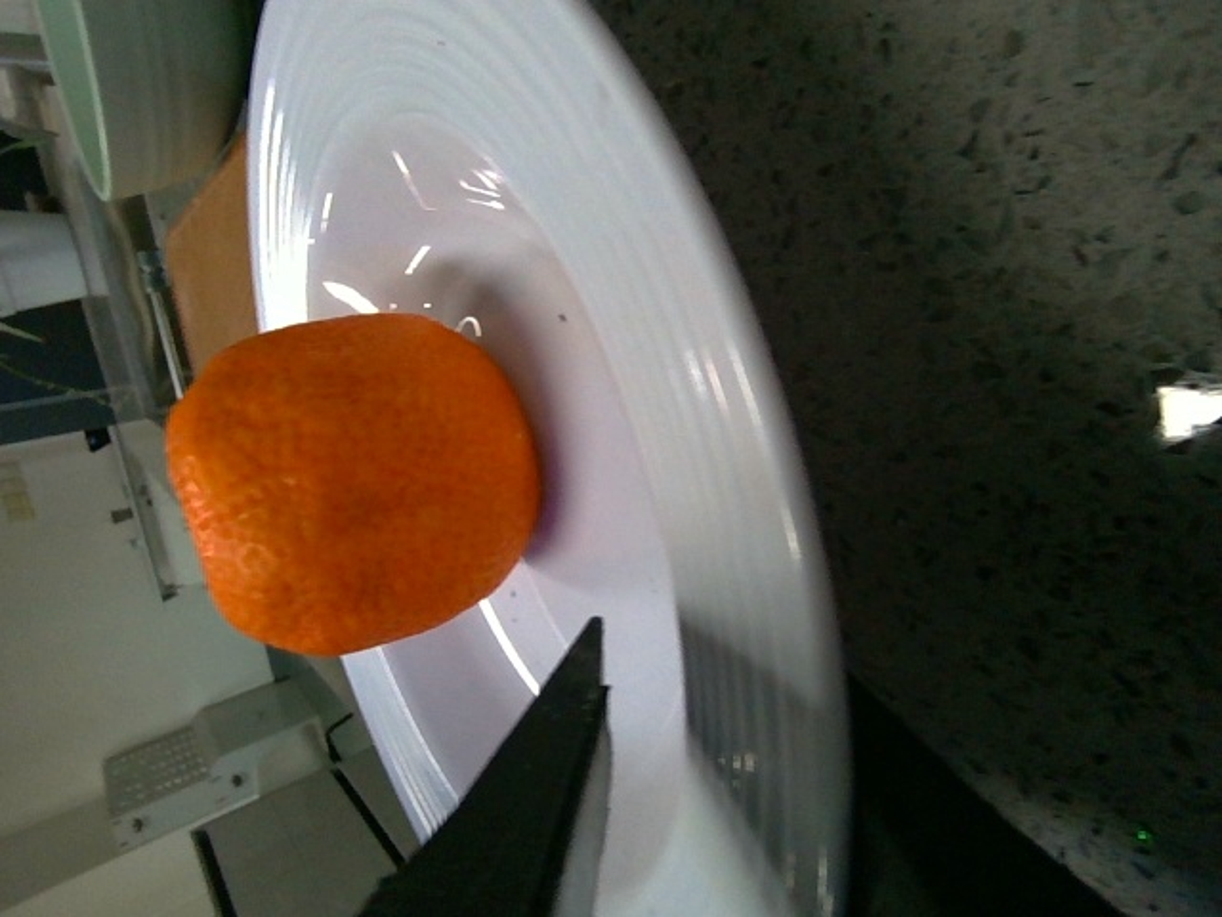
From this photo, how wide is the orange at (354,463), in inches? 2.4 inches
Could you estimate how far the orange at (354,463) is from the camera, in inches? 5.0 inches
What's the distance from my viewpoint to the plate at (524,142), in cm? 8.7 centimeters
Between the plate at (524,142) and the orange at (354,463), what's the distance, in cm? 6.3 centimeters
